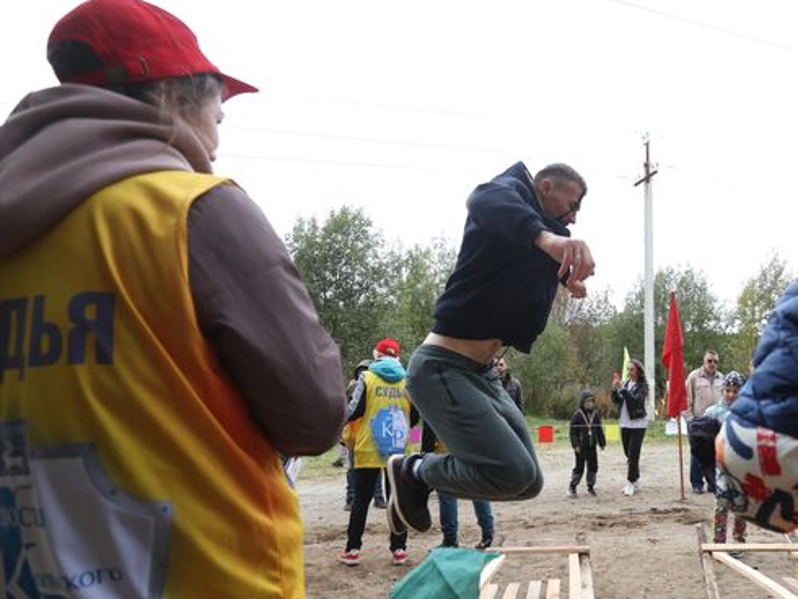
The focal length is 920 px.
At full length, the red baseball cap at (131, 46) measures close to 25.0 centimeters.
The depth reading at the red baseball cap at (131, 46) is 108.0 centimeters.
